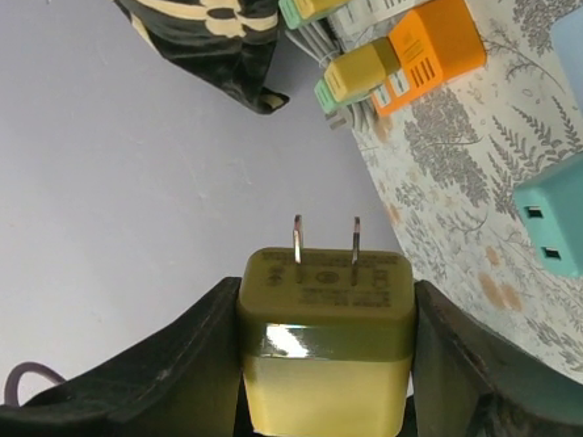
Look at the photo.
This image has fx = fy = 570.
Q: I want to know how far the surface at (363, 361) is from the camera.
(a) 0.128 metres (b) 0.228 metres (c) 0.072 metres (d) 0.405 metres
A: (a)
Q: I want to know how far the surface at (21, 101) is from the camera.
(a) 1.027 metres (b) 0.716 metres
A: (b)
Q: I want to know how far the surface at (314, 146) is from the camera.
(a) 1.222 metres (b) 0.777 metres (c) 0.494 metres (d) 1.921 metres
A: (b)
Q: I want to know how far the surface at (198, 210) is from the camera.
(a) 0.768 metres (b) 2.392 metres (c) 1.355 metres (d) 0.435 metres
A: (a)
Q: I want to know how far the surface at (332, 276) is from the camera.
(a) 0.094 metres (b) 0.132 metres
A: (b)
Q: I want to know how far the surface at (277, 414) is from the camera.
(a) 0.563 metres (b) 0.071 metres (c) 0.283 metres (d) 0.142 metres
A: (d)
